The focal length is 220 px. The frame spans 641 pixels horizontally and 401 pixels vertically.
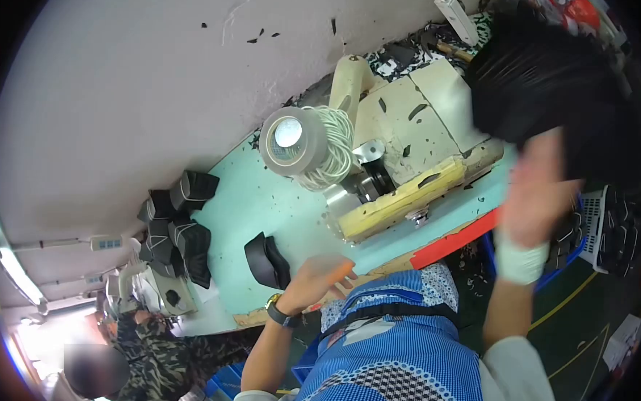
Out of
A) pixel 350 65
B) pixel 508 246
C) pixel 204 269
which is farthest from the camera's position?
pixel 204 269

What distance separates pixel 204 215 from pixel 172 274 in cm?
27.8

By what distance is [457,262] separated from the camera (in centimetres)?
108.8

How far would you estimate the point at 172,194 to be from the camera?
62.9 centimetres

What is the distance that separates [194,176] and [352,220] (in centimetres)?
50.2

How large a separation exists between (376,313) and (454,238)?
0.26 meters

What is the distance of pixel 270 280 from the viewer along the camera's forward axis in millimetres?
554

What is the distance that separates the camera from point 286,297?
0.33 meters

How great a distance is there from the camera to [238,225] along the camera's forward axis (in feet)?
2.17

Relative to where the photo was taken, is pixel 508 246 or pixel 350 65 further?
pixel 350 65

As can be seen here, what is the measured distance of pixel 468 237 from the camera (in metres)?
0.42

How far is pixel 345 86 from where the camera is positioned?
0.884 ft

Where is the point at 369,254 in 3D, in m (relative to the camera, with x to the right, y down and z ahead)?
(0.117, 0.131, 0.516)

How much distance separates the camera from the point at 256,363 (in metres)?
0.30

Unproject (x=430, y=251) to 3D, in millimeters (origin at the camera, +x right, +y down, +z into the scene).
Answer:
(252, 118, 459)

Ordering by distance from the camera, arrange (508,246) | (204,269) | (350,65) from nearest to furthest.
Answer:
(508,246) → (350,65) → (204,269)

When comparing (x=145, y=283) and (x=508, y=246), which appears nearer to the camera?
(x=508, y=246)

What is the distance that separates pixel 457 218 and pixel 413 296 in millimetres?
214

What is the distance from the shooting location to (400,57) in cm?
47.2

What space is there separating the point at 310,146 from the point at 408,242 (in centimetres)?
40.2

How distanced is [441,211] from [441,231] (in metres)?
0.05

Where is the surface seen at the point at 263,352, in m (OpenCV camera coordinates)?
(-0.098, 0.256, 0.305)
